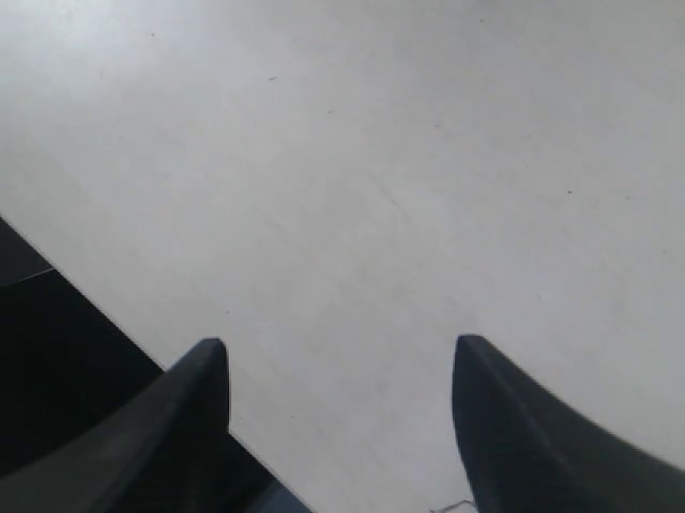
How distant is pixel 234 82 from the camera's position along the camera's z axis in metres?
0.31

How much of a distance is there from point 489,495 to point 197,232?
234 mm

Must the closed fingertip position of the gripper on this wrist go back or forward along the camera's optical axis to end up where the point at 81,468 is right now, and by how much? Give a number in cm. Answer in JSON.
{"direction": "back", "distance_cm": 5.1}

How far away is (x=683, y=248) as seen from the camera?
0.924ft

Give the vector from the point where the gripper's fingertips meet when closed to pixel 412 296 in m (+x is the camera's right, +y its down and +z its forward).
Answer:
(0.039, 0.002, 0.166)

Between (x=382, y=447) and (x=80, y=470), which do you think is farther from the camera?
(x=382, y=447)

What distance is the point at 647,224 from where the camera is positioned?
0.28 m

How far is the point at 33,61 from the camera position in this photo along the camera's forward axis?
321 mm

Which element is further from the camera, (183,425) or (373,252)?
(373,252)

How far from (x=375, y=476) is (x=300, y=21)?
0.845 ft

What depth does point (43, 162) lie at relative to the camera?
311 mm

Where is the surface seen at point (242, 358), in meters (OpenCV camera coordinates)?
(-0.054, 0.068, 0.286)

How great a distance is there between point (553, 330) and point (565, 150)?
0.325 ft

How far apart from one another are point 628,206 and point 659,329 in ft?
0.22

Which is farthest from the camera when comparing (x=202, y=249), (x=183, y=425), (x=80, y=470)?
(x=202, y=249)

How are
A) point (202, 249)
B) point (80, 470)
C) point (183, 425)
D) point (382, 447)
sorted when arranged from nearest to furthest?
point (80, 470), point (183, 425), point (382, 447), point (202, 249)

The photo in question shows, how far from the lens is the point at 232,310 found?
29.1cm

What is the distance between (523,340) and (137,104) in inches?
10.08

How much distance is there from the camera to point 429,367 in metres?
0.28

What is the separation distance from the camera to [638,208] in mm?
286

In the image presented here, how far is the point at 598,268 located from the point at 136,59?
28.9 centimetres

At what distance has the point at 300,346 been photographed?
11.24 inches

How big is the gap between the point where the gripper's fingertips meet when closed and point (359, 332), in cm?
16.6

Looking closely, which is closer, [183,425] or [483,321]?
[183,425]

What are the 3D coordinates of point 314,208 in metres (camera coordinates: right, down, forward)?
(-0.015, -0.014, 0.297)

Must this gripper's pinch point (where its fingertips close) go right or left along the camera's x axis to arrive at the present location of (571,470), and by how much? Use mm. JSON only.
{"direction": "right", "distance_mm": 30}

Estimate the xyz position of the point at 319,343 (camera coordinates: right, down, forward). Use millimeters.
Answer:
(-12, 59, 285)
